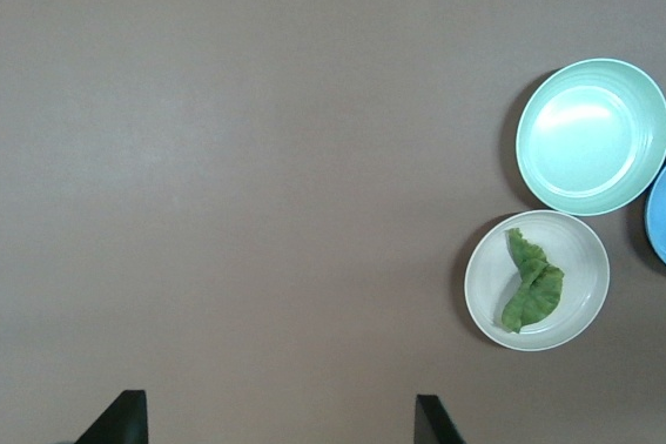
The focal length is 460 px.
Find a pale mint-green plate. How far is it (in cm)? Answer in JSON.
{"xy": [592, 139], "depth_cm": 60.2}
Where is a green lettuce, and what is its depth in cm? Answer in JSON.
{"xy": [535, 301], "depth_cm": 63.0}
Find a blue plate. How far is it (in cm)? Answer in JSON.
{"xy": [665, 199], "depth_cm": 61.3}
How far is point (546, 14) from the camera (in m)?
0.579
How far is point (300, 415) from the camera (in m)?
0.674
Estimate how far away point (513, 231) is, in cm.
61.8
